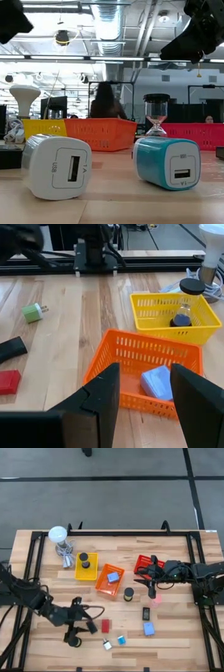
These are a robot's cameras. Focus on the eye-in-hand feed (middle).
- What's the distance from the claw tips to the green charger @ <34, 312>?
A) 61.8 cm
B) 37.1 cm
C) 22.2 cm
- B)
